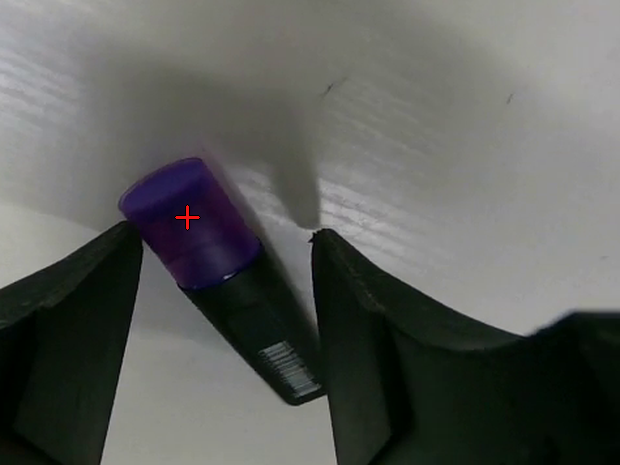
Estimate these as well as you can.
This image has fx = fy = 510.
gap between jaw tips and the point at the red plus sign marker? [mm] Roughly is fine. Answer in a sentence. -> The gap from the gripper tips to the point at the red plus sign marker is around 21 mm.
